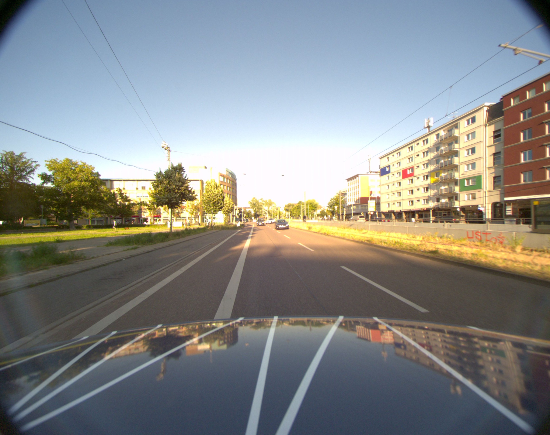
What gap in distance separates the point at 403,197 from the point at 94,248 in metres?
62.0

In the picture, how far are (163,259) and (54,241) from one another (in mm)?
13087

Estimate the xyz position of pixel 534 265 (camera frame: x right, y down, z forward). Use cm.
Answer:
(738, 130, 551)

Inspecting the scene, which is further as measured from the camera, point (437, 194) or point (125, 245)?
point (437, 194)

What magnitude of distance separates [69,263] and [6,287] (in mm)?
2144

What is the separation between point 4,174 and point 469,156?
3307 inches

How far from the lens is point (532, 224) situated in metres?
7.27

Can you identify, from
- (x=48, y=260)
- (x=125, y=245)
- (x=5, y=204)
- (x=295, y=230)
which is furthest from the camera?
(x=5, y=204)

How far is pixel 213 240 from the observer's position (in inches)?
625

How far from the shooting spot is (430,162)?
44.4 m

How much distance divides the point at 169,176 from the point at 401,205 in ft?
189

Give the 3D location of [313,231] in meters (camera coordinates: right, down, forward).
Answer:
(3.80, 1.18, 19.35)

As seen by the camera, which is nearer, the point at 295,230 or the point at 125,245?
the point at 125,245

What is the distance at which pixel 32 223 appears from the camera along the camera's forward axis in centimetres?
3506

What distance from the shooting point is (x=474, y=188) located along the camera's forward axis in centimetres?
3537

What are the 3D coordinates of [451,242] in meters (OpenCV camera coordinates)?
(9.19, 1.18, 10.14)

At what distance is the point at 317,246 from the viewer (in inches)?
433

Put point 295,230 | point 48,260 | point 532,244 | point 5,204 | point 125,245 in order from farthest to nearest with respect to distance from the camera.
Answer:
point 5,204, point 295,230, point 125,245, point 532,244, point 48,260

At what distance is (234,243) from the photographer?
14.1m

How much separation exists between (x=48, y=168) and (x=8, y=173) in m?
4.96

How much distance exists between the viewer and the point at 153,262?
7.83 m

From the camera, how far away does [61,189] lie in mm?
36285

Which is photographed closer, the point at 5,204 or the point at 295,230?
the point at 295,230
